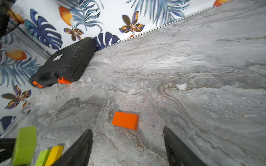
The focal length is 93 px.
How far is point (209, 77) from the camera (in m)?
0.207
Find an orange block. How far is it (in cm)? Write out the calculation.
Position in the image: (125, 120)
Endpoints: (113, 117), (138, 123)
Size in the image = √((138 - 113)² + (123 - 117)²) = 26 px
Actual size ≈ 6.2 cm
Distance = focal length × actual size / size in the image = 93 × 6.2 / 26 = 22.2 cm
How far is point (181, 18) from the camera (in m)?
0.402
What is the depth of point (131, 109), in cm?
23.9
